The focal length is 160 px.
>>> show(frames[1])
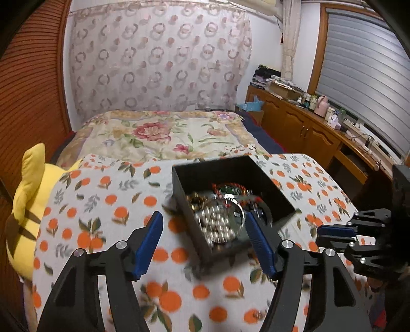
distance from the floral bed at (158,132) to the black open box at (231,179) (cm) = 83.3
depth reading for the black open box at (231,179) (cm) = 26.8
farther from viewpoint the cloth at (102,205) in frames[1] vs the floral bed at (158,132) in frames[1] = floral bed
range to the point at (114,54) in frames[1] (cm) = 117.7
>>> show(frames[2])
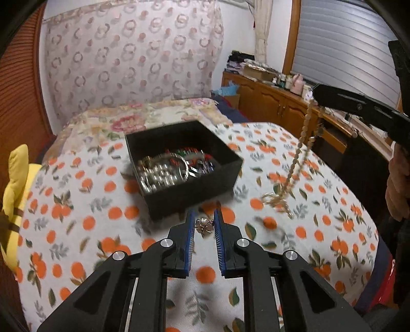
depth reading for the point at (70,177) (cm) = 20.7
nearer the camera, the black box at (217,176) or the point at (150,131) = black box at (217,176)
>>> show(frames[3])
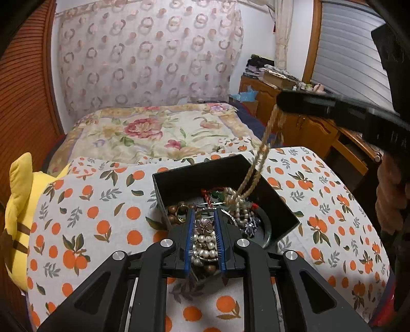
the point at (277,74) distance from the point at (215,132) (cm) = 112.4
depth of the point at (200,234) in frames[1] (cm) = 14.6
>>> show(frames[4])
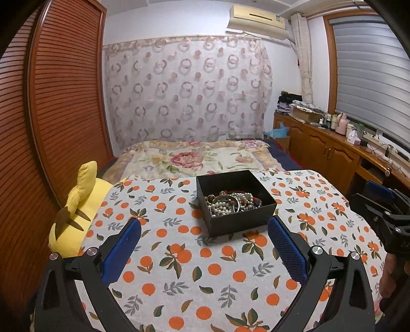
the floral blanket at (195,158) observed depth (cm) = 121.7
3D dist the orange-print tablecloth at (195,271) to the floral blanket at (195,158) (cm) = 104.2
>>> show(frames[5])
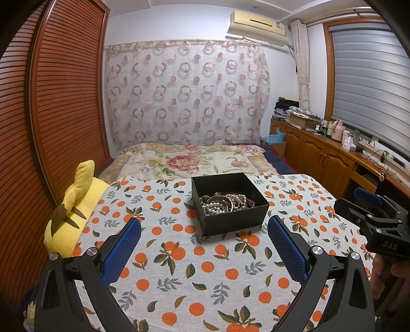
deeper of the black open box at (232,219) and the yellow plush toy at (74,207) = yellow plush toy
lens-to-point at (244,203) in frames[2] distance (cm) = 21.9
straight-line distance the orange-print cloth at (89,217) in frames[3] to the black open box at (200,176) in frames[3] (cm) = 17.3
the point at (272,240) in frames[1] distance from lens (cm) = 8.1
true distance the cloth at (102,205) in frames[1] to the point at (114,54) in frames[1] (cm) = 192.6
